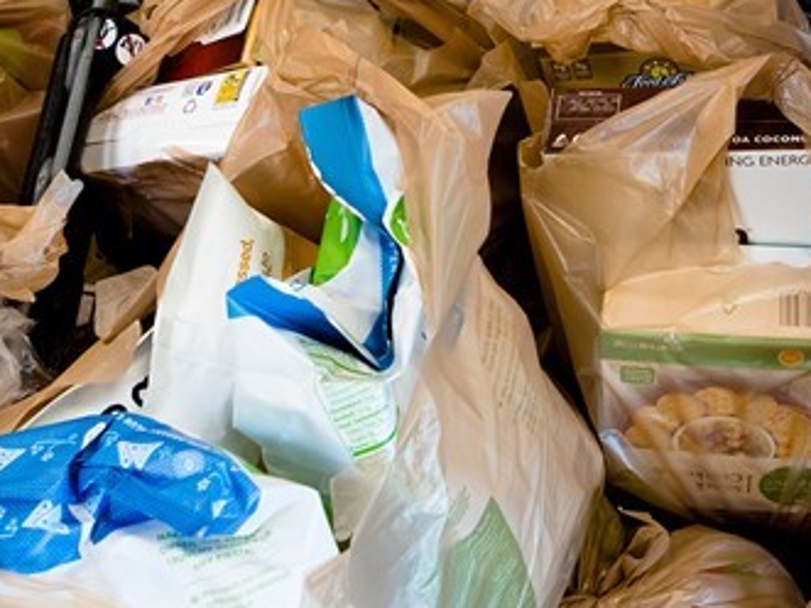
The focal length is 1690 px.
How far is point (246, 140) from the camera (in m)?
1.020
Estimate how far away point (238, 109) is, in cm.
103.9
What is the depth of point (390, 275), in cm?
93.2
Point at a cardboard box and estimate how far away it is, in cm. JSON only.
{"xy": [170, 121], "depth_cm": 106.1}
